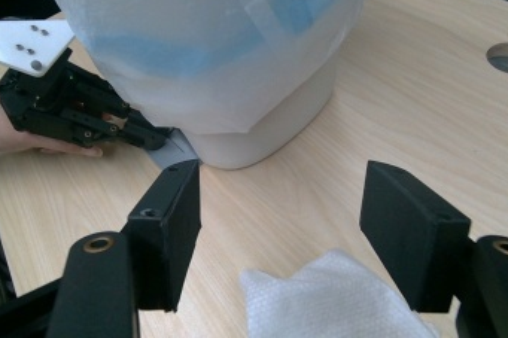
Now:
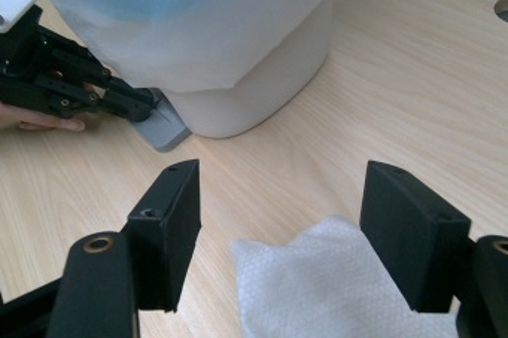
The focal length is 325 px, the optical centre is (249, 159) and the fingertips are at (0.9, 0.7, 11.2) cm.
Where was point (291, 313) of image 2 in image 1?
out of view
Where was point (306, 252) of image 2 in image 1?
[310, 286]
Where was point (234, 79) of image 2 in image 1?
[249, 125]
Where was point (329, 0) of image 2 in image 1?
[336, 52]
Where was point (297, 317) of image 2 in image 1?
out of view
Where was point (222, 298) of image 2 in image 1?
[231, 324]
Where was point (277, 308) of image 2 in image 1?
[283, 337]
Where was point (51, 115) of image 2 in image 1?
[73, 144]
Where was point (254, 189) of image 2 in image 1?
[261, 221]
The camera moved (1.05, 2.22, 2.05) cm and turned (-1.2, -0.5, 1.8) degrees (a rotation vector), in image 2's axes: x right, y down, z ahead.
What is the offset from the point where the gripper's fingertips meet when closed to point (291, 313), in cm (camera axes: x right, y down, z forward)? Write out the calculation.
In image 1: out of view, so can't triangulate
Depth by eye ~ 19.0 cm
Right of the camera = (x - centre x) * depth / focal length = (291 - 249) * 19.0 / 325 = 2.5 cm
Down from the camera = (y - centre y) * depth / focal length = (313 - 159) * 19.0 / 325 = 9.0 cm
From the fingertips = (right, down, depth) - fingertips = (2.5, 9.0, 19.0) - (0.9, 0.7, 11.2) = (1.6, 8.3, 7.8) cm
If I closed now, would that point be between the fingertips? no
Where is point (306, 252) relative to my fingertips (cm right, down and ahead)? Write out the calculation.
In image 1: (310, 286)
Lens distortion: small
With the camera's turn undone = (310, 286) rotated by (1.2, 0.5, -1.8) degrees = (316, 276)
Parallax in y = 276 - 252 = 24 px
Pixels from centre = 276 - 159 = 117 px
Depth = (focal length * move down - pixels from centre * move ahead) / parallax = (325 * 2.22 - 117 * 2.05) / 24 = (721.5 - 239.85) / 24 = 481.65 / 24 = 20.1 cm
Right of the camera = (x - centre x) * depth / focal length = (306 - 249) * 20.1 / 325 = 3.5 cm
Down from the camera = (y - centre y) * depth / focal length = (252 - 159) * 20.1 / 325 = 5.8 cm
From the fingertips = (right, down, depth) - fingertips = (3.5, 5.8, 20.1) - (0.9, 0.7, 11.2) = (2.6, 5.1, 8.9) cm
If I closed now, would that point be between the fingertips? no
